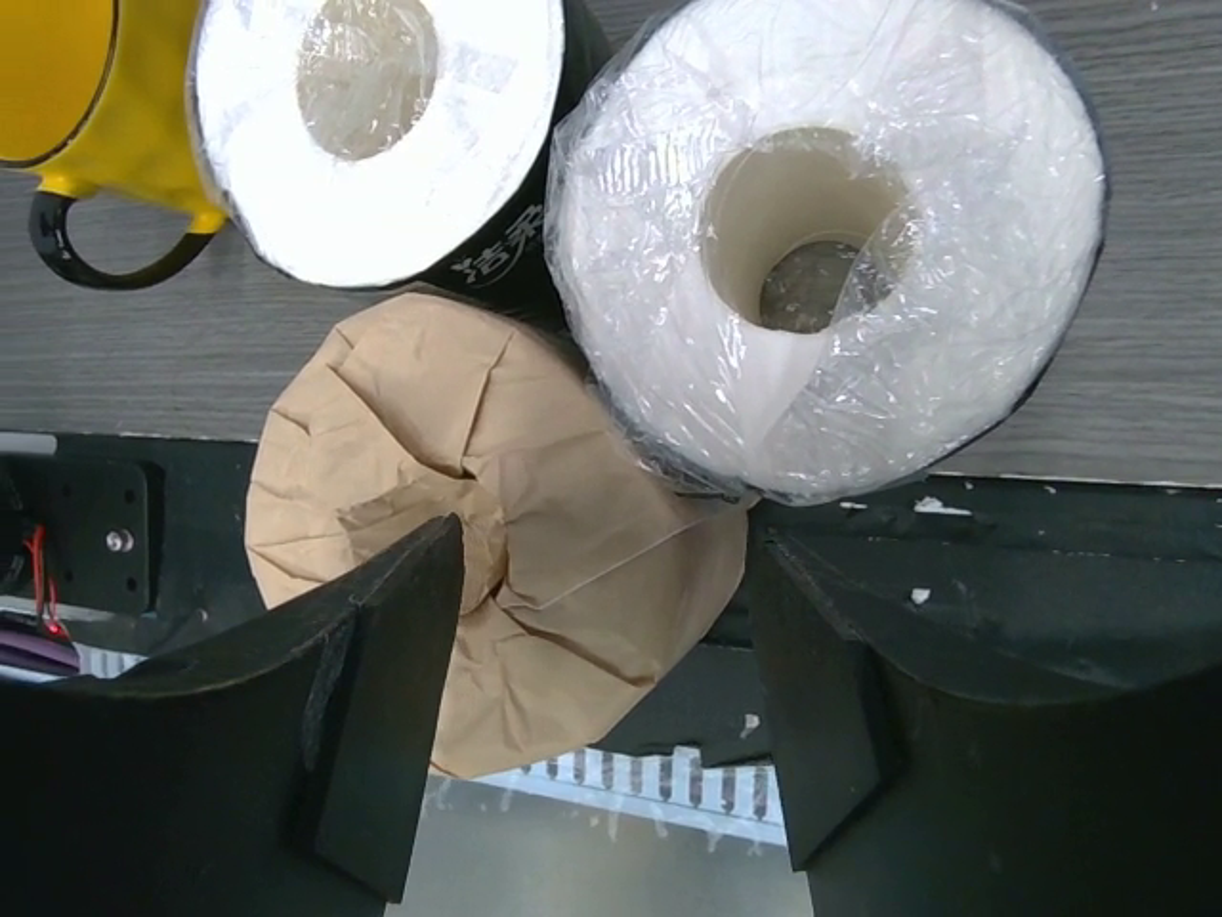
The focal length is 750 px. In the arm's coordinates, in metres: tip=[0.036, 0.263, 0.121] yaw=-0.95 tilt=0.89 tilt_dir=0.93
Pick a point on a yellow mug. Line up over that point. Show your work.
Yellow mug: at (117, 46)
Where the gripper would land: (599, 547)
Error right in the picture ≈ -0.161 m
Error up in the picture ≈ 0.135 m
Picture right, in the arm's axes = (cos(yaw), sin(yaw)) = (cos(-0.95), sin(-0.95)) = (0.582, -0.813)
Picture up, in the arm's axes = (-sin(yaw), cos(yaw)) = (0.813, 0.582)
Move = error right · picture right + error up · picture up = -0.161 · (0.582, -0.813) + 0.135 · (0.813, 0.582) = (0.016, 0.209) m
Goal = tip + move = (0.036, 0.263) + (0.016, 0.209) = (0.052, 0.472) m
Length of the move = √(0.016² + 0.209²) = 0.210 m
Lined up to begin with (within 0.02 m)? 0.210 ≥ 0.02, so no
